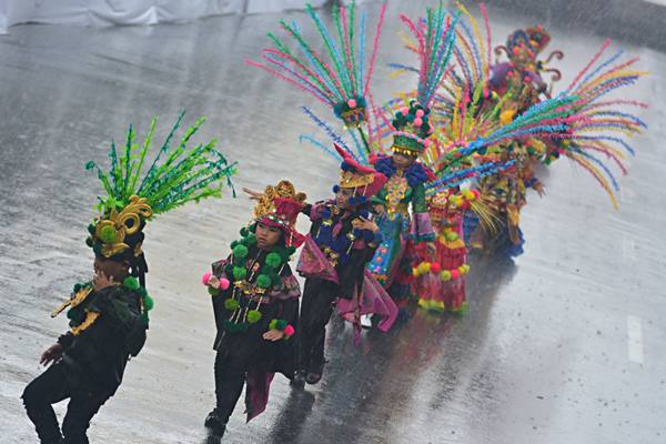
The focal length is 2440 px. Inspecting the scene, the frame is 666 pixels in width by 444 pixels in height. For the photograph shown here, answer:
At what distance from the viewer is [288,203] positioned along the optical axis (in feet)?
47.7

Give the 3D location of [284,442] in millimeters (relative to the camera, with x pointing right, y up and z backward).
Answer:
(-304, -1388, -15391)

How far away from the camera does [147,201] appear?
12.2 metres

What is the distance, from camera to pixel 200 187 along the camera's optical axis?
12.6 metres

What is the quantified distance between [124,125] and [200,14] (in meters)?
20.1

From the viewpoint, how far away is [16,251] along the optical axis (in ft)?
62.8

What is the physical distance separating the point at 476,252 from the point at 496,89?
1902mm

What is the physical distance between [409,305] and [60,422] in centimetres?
858

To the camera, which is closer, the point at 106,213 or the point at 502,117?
the point at 106,213

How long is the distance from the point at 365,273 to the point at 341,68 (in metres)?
1.84

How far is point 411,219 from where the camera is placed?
20047 millimetres

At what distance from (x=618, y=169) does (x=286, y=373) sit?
30407 mm

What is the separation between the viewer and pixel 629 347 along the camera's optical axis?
2400cm

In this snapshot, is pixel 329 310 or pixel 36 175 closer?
pixel 329 310

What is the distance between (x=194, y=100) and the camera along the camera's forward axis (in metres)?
34.0

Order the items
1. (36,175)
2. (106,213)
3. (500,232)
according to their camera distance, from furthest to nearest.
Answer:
(500,232) → (36,175) → (106,213)

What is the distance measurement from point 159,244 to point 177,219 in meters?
1.80

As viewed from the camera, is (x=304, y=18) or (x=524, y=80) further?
(x=304, y=18)

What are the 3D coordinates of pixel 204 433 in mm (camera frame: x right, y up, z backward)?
(-787, -1299, -15000)

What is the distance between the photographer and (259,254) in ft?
48.0

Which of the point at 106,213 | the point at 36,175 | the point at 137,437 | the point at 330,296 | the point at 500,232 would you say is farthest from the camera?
the point at 500,232

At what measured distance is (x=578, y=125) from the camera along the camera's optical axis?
25625 mm

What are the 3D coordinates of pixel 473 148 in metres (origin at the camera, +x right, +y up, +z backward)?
(1.19, 0.63, -20.78)
